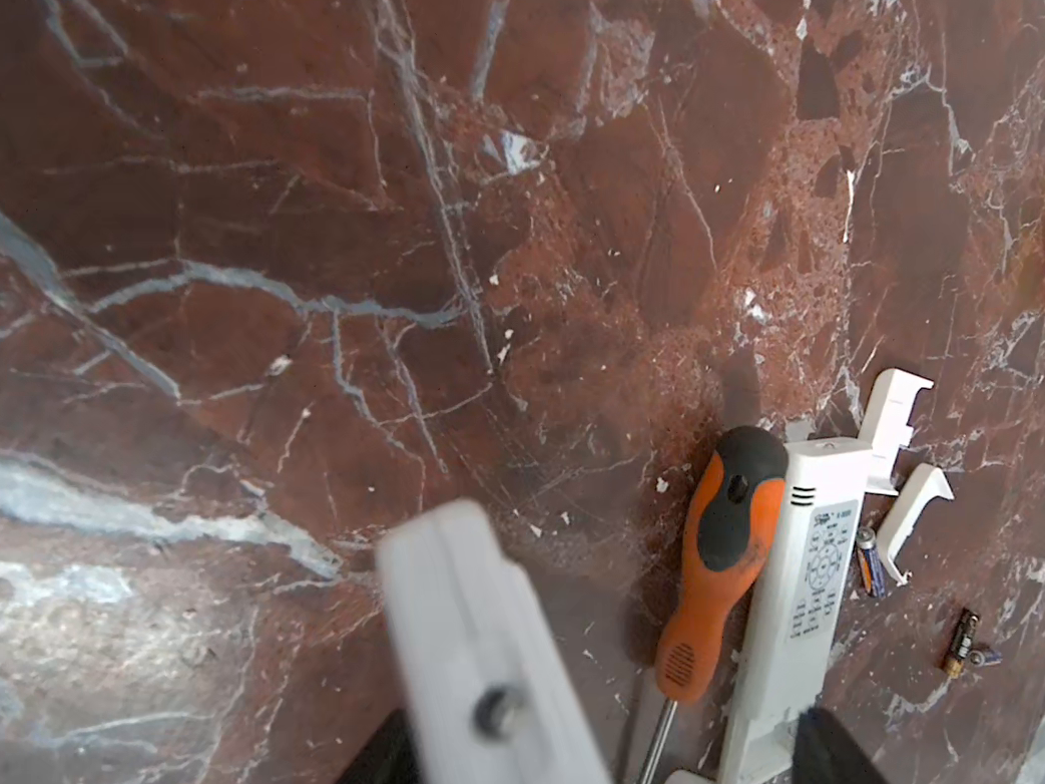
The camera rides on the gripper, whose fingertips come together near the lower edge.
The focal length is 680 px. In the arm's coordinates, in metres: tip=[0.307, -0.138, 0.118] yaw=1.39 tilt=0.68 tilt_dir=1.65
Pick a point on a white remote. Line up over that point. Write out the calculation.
White remote: pixel (798, 598)
Where the gripper would land: (348, 470)
Error right in the picture ≈ 0.173 m
Error up in the picture ≈ -0.101 m
Picture right, in the arm's axes = (cos(yaw), sin(yaw)) = (cos(1.39), sin(1.39)) = (0.180, 0.984)
Picture up, in the arm's axes = (-sin(yaw), cos(yaw)) = (-0.984, 0.180)
Move = error right × picture right + error up × picture up = 0.173 × (0.180, 0.984) + (-0.101) × (-0.984, 0.180) = (0.131, 0.152) m
New position = tip + move = (0.307, -0.138) + (0.131, 0.152) = (0.438, 0.014) m
Distance to move = √(0.131² + 0.152²) = 0.201 m
Lined up already (within 0.02 m)? 0.201 ≥ 0.02, so no
